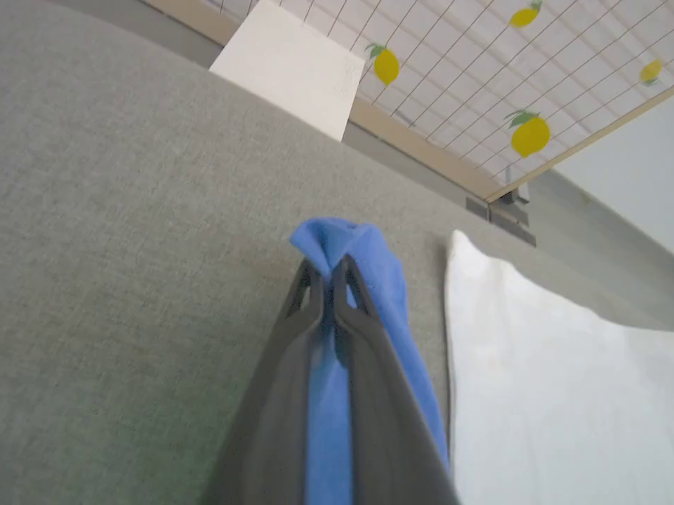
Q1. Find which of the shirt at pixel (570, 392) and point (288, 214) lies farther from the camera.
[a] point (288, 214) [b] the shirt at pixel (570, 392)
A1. b

